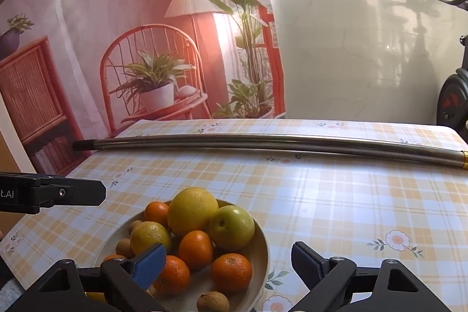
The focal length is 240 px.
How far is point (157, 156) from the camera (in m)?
0.49
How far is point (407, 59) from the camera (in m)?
0.95
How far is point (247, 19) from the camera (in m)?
0.93
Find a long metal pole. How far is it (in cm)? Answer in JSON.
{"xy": [268, 142], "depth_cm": 40.8}
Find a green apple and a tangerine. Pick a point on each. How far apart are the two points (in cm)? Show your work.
Green apple: at (232, 226), depth ≈ 23.4 cm
Tangerine: at (232, 270), depth ≈ 20.6 cm
Offset in the image plane ≈ 3.6 cm
Depth offset = 23.4 - 20.6 = 2.8 cm
Straight-line distance = √(offset in the image plane² + depth offset²) = √(3.6² + 2.8²) = 4.6 cm
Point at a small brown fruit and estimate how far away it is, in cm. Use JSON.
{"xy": [211, 301], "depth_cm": 18.8}
